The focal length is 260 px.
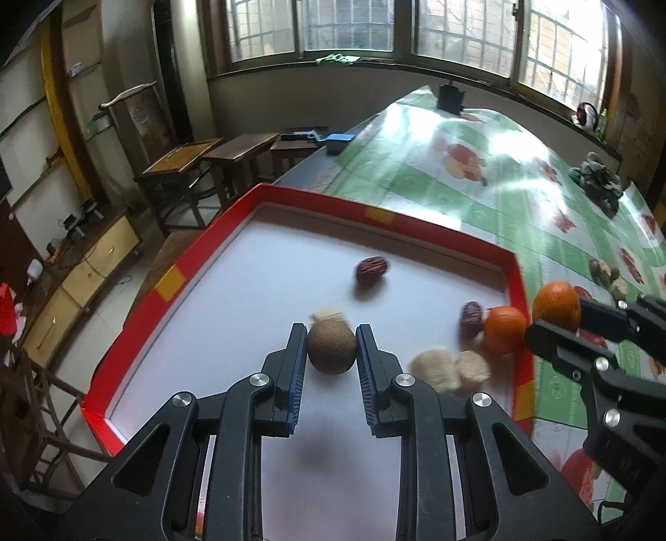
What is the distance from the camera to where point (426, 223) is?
0.212 metres

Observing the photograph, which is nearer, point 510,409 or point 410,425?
point 410,425

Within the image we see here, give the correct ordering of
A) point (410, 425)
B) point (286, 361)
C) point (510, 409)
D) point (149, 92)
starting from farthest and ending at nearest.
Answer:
1. point (149, 92)
2. point (510, 409)
3. point (286, 361)
4. point (410, 425)

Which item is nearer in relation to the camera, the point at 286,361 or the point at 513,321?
the point at 286,361

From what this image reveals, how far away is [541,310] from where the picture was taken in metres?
0.096

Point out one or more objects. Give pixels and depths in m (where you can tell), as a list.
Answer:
- dark ornament [597, 183]
- round brown fruit [332, 348]: 0.107 m
- red-rimmed tray [516, 291]: 0.173 m
- black box [450, 98]: 0.401 m

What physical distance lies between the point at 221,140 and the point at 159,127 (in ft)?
1.512

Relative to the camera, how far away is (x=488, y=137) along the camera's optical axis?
1.208ft

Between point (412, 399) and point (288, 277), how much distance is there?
147 mm

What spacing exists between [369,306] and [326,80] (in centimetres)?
148.7

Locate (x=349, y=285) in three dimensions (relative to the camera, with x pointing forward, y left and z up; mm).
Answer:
(195, -15, -10)

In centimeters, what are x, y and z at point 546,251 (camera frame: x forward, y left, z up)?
(23.2, -26.7, 2.5)

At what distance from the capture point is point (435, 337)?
16.4 cm

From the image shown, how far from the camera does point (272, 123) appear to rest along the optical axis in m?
1.471

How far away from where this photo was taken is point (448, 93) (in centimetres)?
39.7

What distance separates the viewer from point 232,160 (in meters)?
1.067

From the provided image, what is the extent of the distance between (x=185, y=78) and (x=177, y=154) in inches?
21.92

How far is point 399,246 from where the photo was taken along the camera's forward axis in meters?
0.225
